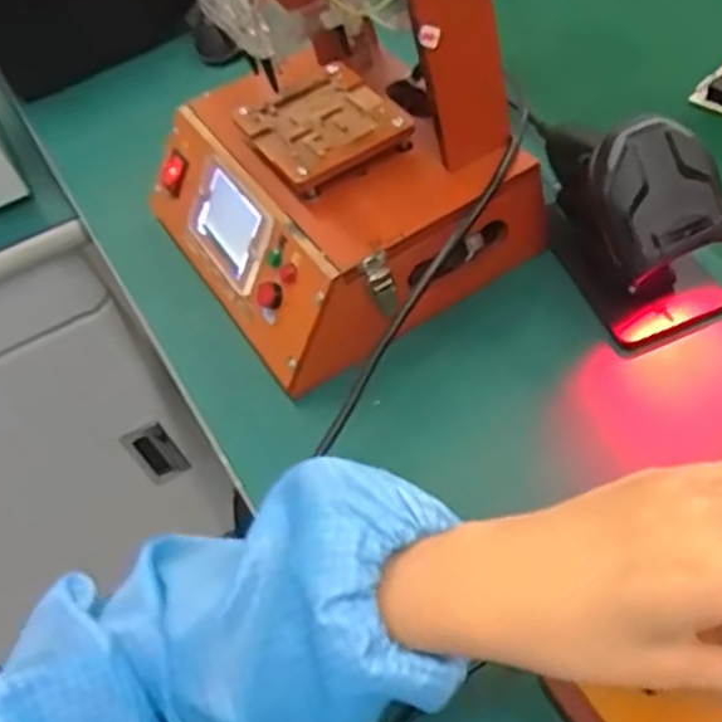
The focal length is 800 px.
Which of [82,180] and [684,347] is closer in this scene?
[684,347]

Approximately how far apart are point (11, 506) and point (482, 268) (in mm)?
716

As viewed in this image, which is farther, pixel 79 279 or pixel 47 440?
pixel 47 440

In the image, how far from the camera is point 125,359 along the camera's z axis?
997mm

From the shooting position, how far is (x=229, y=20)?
488mm

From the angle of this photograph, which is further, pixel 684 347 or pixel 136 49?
pixel 136 49

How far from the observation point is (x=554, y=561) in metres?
0.27

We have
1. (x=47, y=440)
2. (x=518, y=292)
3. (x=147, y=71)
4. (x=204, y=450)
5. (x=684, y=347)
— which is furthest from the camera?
(x=204, y=450)

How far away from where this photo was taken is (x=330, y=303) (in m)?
0.50

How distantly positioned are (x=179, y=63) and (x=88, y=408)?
402 millimetres

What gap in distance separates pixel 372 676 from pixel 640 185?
29.7 centimetres

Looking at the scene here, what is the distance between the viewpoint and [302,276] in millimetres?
517

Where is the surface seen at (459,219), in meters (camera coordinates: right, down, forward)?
(0.064, -0.089, 0.507)

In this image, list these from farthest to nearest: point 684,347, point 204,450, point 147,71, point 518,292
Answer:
point 204,450 → point 147,71 → point 518,292 → point 684,347

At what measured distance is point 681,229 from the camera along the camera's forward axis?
1.403 ft

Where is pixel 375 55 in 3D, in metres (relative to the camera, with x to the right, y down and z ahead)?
(0.015, -0.234, 0.633)

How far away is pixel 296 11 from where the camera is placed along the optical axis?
0.48m

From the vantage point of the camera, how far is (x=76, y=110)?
0.87 m

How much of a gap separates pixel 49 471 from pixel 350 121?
0.65m

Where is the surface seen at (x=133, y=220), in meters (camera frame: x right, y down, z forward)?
(-0.248, -0.159, 0.992)

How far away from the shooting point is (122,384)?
1014mm

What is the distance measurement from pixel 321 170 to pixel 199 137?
0.14 m

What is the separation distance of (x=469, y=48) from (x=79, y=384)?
668 mm
